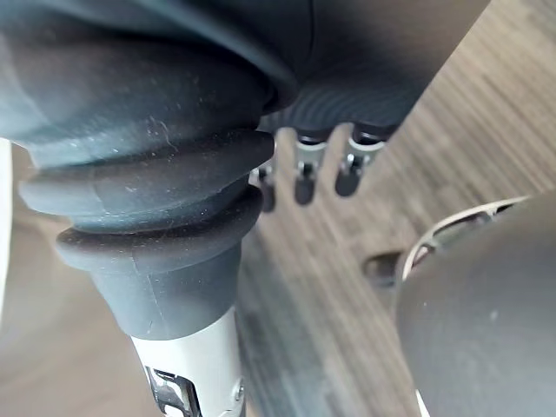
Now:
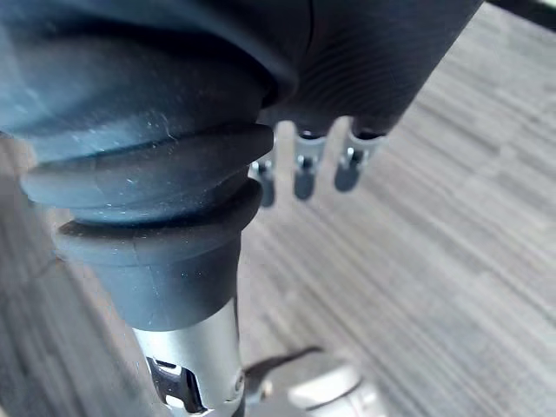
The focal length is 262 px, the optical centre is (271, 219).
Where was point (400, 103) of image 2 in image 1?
on the gripper
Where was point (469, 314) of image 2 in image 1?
out of view
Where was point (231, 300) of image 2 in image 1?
on the gripper
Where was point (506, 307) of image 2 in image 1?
out of view
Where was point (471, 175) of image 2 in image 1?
out of view
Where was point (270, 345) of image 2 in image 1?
[402, 240]
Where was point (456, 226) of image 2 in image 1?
out of view
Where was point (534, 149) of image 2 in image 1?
out of view
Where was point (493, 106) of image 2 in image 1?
out of view
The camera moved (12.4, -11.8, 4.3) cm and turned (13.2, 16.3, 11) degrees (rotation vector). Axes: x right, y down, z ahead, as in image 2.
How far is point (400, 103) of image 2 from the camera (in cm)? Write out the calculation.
In image 1: it moves with the camera, so can't triangulate
Depth ≈ 9.6 cm
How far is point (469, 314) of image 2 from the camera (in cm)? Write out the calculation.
In image 1: out of view, so can't triangulate
Depth ≈ 46.7 cm
